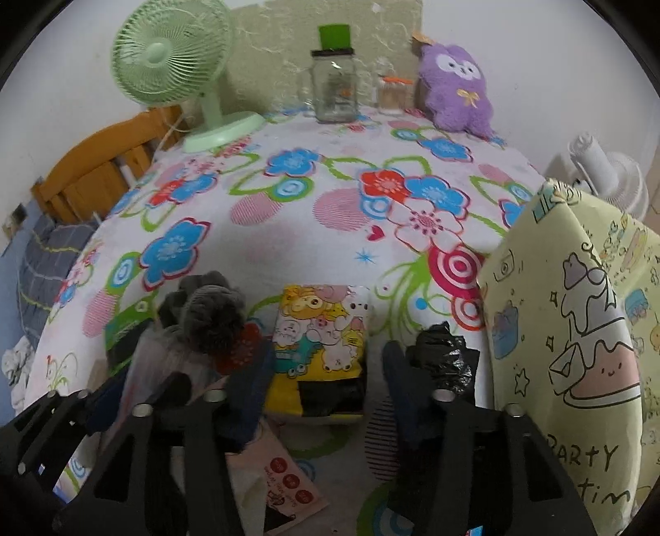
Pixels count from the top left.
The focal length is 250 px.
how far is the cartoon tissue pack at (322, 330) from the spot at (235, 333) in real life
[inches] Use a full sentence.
Measured in 3D, the distance from the spot at (235, 333) to the cartoon tissue pack at (322, 330) is 2.2 in.
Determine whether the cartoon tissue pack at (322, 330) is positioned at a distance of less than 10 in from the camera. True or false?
true
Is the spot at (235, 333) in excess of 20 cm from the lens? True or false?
false
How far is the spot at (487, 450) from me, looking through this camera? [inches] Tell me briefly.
The depth of the spot at (487, 450) is 2.2 in.
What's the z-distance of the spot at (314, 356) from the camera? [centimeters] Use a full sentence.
The estimated depth of the spot at (314, 356) from the camera is 12.0 cm.
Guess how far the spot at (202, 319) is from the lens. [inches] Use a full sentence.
Along the camera's viewing axis, the spot at (202, 319) is 5.0 in out.
